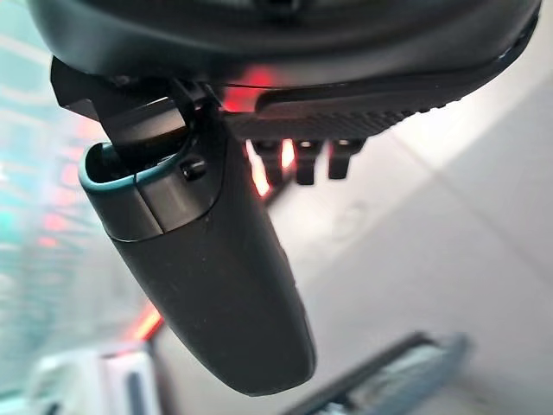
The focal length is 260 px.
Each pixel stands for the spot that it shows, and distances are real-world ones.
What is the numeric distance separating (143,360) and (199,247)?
1.360m

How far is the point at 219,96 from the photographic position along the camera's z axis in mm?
60

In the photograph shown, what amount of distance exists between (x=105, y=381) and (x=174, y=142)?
1.340 meters

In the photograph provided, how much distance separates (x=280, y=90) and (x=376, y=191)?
1.999 feet

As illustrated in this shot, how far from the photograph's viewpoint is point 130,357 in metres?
1.123

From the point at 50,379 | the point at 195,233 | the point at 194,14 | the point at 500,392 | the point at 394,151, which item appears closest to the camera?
the point at 194,14

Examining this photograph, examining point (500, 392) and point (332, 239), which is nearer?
point (500, 392)

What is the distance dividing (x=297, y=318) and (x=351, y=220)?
1.943ft

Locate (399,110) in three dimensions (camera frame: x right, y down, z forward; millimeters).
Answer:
(31, -26, 64)

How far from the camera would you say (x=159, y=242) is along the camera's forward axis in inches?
2.60

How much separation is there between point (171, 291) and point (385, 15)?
8.1 cm

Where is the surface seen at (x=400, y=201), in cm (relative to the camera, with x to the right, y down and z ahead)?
(27.8, -3.2, 58.0)

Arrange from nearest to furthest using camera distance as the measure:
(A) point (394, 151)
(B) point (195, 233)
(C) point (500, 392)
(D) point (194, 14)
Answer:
(D) point (194, 14) < (B) point (195, 233) < (C) point (500, 392) < (A) point (394, 151)

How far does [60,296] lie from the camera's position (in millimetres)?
703

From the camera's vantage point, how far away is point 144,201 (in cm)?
6.1

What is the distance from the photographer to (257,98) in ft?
0.199

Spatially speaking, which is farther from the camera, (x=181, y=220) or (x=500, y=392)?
(x=500, y=392)

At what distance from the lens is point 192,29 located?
0.044 m

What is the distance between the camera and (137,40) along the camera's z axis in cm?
4.6

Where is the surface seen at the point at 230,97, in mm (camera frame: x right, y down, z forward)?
(-10, -27, 60)

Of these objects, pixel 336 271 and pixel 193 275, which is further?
pixel 336 271

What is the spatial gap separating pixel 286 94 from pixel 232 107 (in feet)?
0.045

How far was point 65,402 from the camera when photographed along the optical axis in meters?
0.960
